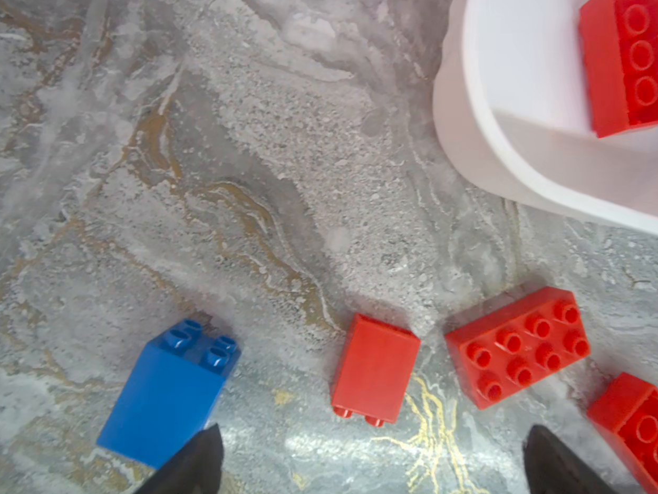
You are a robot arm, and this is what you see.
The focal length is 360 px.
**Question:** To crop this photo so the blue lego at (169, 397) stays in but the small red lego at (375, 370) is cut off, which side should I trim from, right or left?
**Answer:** right

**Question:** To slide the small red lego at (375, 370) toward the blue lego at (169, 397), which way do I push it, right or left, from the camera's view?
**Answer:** left

